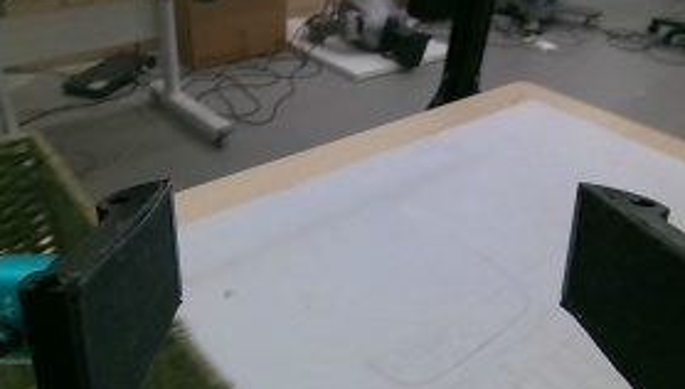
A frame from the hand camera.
### How much is the distance from the spot at (636,257) to the white mat at pixel (439,249)?
A: 0.37 m B: 0.55 m
A

### From where the camera sits, does the spot at (437,257) lie nearer than the spot at (521,92)?
A: Yes B: No
A

### How much distance lies between the spot at (136,368) and the spot at (437,257), point to point?
A: 0.37 m B: 0.54 m C: 0.77 m
A

### Which is at less depth: the white mat at pixel (439,249) or the spot at (395,372)?
A: the spot at (395,372) B: the white mat at pixel (439,249)
A

### If I'm looking through this camera, how far away is the spot at (511,296)?
A: 0.16 m B: 0.26 m C: 0.41 m D: 0.10 m
C

### How much farther away does the spot at (227,75) sit than the spot at (636,257)?
A: 4.76 m B: 0.53 m C: 1.10 m D: 2.29 m
D

